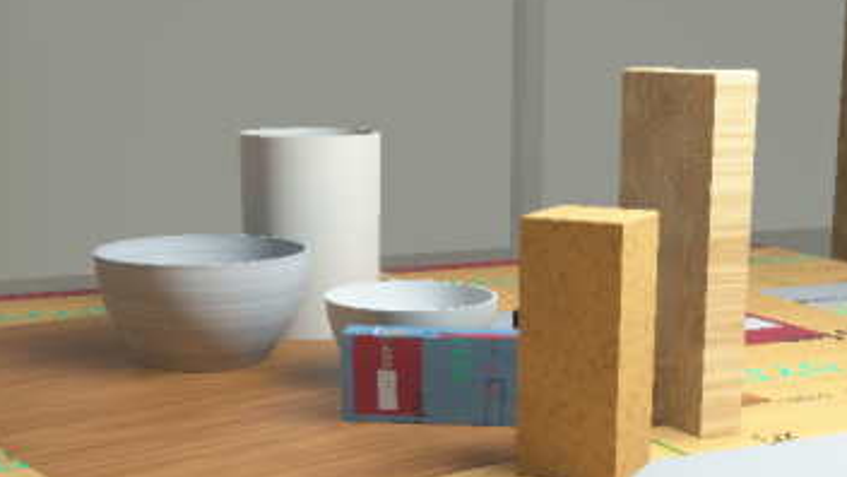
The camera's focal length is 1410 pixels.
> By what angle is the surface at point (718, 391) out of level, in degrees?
Approx. 90 deg
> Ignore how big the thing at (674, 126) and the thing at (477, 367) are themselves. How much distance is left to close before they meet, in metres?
Approx. 0.06 metres
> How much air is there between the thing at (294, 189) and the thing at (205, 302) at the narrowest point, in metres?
Approx. 0.01 metres
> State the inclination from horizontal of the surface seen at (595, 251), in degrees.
Approx. 90 deg
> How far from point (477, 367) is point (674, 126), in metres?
Approx. 0.15 metres
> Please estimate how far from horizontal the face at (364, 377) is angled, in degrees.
Approx. 90 deg
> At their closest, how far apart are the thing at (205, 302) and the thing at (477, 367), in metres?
Approx. 0.09 metres
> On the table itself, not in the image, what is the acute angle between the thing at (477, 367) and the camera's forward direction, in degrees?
Approx. 84 deg
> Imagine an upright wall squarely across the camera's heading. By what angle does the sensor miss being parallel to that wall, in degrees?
Approx. 8 deg
